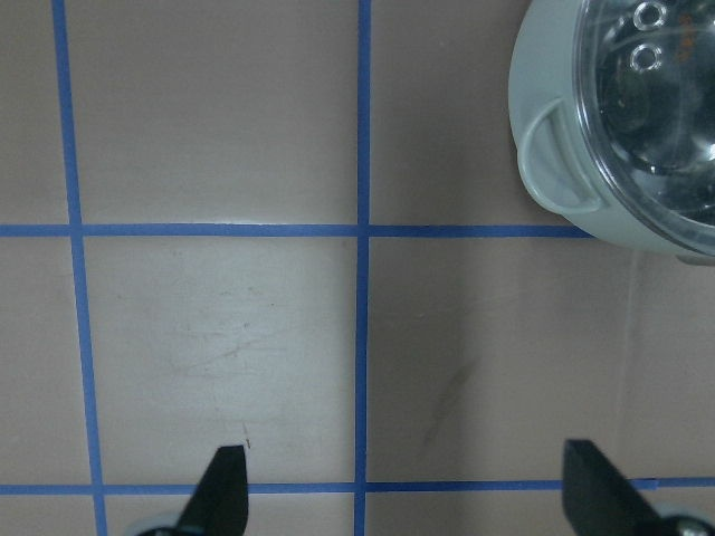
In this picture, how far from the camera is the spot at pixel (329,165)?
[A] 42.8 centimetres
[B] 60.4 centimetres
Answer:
[A]
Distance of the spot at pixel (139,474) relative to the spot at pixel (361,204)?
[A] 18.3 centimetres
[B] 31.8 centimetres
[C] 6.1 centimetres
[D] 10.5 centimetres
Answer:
[B]
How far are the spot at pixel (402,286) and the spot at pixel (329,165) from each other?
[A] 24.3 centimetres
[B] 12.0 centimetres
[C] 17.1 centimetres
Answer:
[B]
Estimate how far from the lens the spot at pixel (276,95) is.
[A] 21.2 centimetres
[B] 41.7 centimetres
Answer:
[B]
